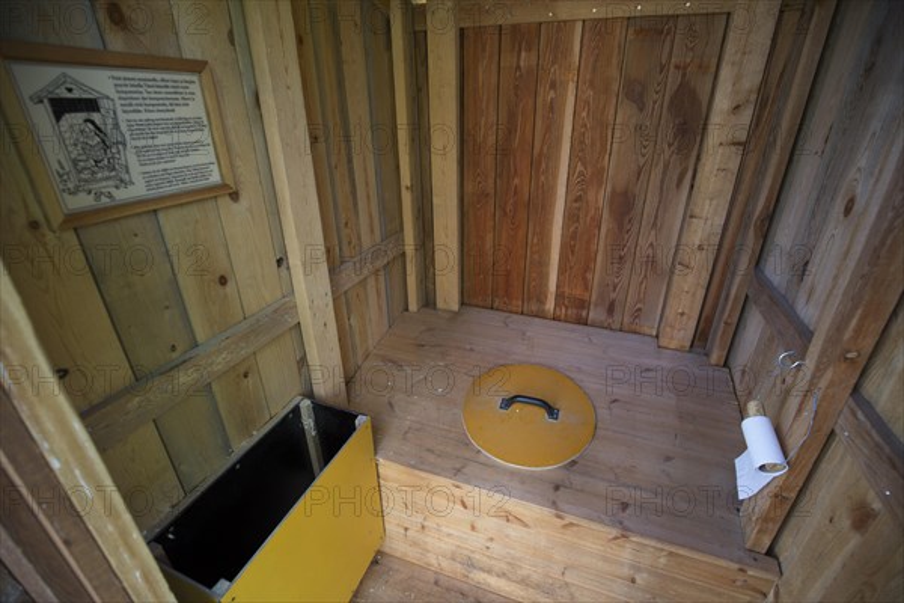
what is distance of the round wooden toilet lid to the camera
Tell me briefly.
Around 140.9 cm.

From pixel (268, 324), how far is the round wooden toilet lid near (529, 416)? Tell me briefly.
Looks like 74.0 cm.

How much farther from the camera is the toilet paper roll near (758, 457) than pixel (24, 466)? Tell me briefly.
33.6 cm, approximately.

Out of pixel (268, 324) and pixel (58, 80), which one is the farther away? Answer in a sentence.
Pixel (268, 324) is the more distant one.

What distance is pixel (516, 174) from the camera at? Tell me briefly.
About 171.8 cm.

